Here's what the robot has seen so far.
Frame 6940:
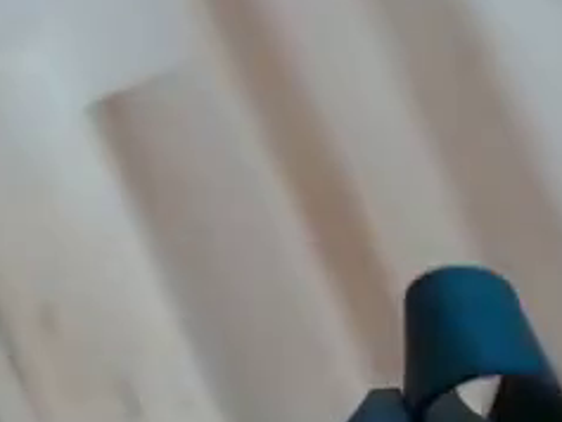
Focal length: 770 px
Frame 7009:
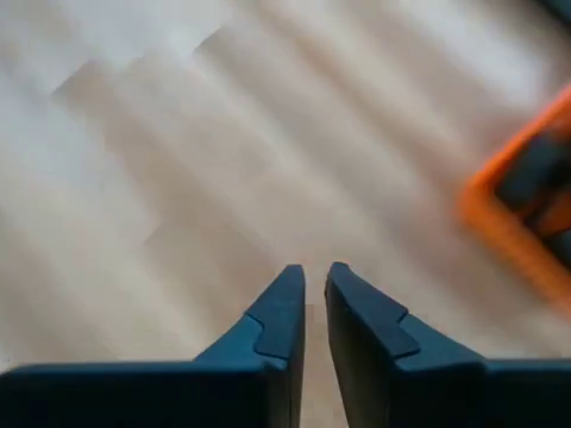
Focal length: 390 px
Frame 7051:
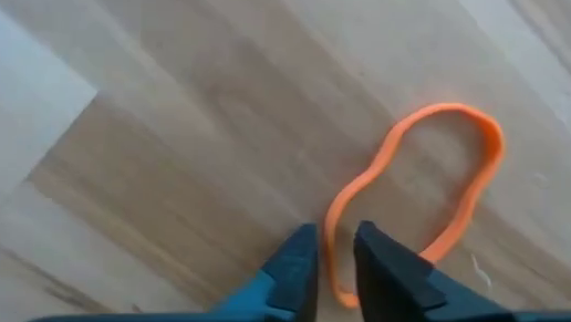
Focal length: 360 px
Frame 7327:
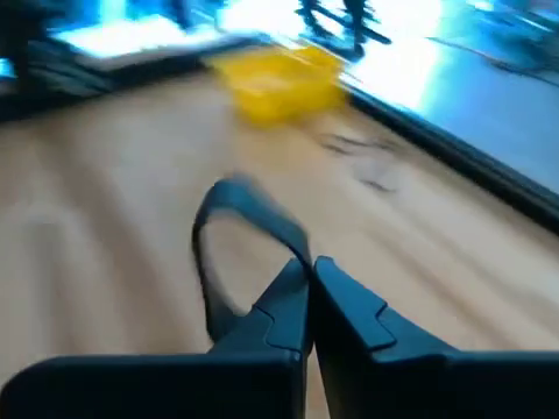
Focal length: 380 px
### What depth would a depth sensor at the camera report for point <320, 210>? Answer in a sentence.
The estimated depth of point <320, 210> from the camera is 0.374 meters.

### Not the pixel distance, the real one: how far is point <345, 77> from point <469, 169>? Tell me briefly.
Straight-line distance, point <345, 77> to point <469, 169>: 0.224 meters.

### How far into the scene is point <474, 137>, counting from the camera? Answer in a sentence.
Along the camera's viewing axis, point <474, 137> is 2.021 meters out.

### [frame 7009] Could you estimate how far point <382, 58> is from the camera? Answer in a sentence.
In camera coordinates, point <382, 58> has a depth of 0.258 meters.

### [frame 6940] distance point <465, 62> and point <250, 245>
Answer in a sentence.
The direct distance between point <465, 62> and point <250, 245> works out to 0.084 meters.

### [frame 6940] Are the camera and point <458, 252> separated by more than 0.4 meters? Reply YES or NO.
NO.

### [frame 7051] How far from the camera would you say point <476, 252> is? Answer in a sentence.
From the look of it, point <476, 252> is 0.118 meters from the camera.

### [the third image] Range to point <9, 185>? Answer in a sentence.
The camera is separated from point <9, 185> by 0.102 meters.

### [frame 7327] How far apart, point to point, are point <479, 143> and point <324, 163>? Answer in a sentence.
The 3D distance between point <479, 143> and point <324, 163> comes to 1.870 meters.

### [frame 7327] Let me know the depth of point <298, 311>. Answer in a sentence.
The range from the camera to point <298, 311> is 0.071 meters.

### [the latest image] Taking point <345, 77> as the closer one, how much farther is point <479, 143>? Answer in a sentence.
The range offset of point <479, 143> beyond point <345, 77> is 1.449 meters.

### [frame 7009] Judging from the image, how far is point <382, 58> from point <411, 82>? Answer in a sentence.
Point <411, 82> lies at a distance from point <382, 58> of about 0.025 meters.

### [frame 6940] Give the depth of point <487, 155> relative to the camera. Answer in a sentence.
Relative to the camera, point <487, 155> sits at a depth of 0.229 meters.

